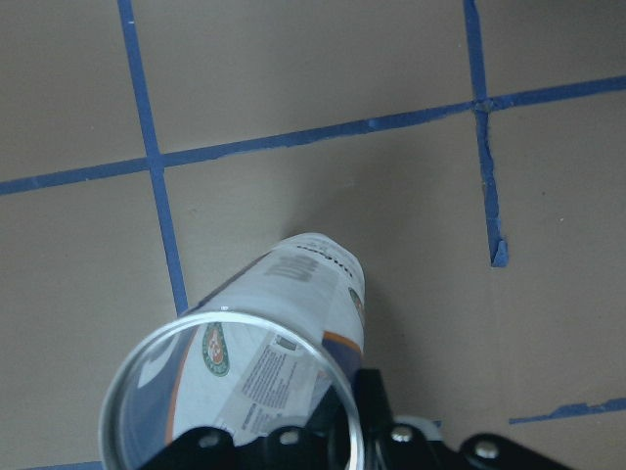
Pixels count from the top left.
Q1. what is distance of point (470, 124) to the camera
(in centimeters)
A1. Roughly 33 cm

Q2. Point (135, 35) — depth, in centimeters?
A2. Roughly 33 cm

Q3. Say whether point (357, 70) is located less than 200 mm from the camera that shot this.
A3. Nope

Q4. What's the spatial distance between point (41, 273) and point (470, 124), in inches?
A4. Roughly 14 in

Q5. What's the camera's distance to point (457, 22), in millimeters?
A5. Roughly 320 mm

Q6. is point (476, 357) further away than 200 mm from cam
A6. Yep

